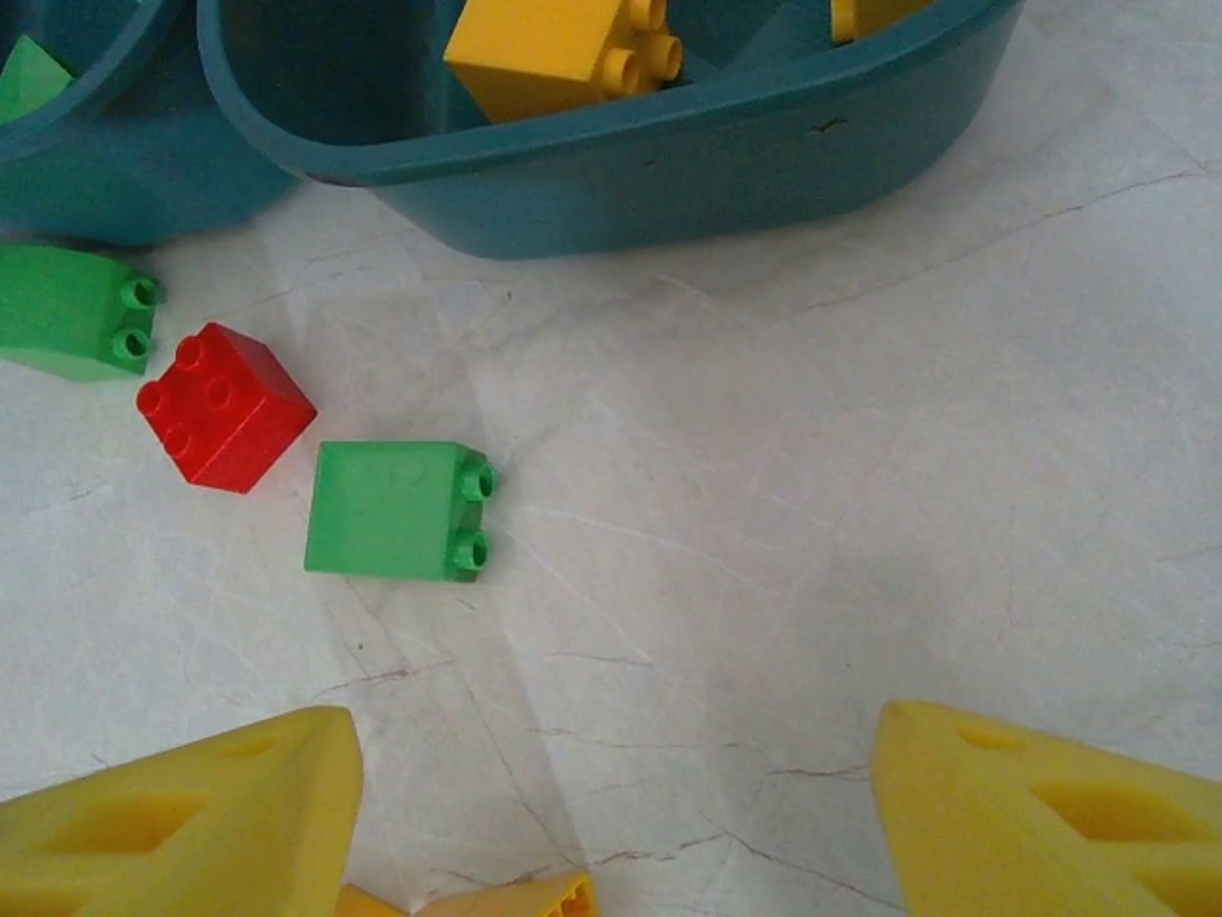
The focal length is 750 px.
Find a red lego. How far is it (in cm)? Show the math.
Location: (226, 409)
Opposite edges: (174, 460), (271, 354)
Size in pixels = sqrt((271 - 174)^2 + (460 - 354)^2) = 144 px
Physical size: about 3.7 cm
Depth = focal length * physical size / size in pixels = 750 * 3.7 / 144 = 19.3 cm
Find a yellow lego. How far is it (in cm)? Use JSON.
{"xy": [531, 58], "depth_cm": 16.1}
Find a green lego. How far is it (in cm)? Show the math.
Location: (396, 511)
Opposite edges: (315, 502), (482, 515)
Size in pixels = sqrt((482 - 315)^2 + (515 - 502)^2) = 168 px
Physical size: about 4.0 cm
Depth = focal length * physical size / size in pixels = 750 * 4.0 / 168 = 17.9 cm
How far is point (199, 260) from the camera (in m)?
0.228
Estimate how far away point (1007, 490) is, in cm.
14.7
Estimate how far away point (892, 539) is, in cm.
15.2
